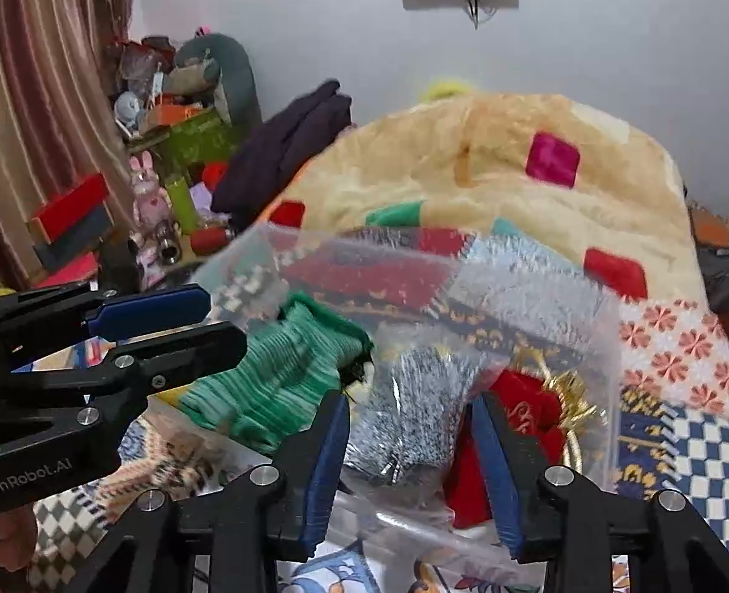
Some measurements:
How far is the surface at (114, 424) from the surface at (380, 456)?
10.1 centimetres
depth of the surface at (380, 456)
14.6 centimetres
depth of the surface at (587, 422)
15.3 centimetres
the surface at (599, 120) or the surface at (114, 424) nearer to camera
the surface at (114, 424)
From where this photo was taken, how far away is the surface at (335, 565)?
16.8 centimetres
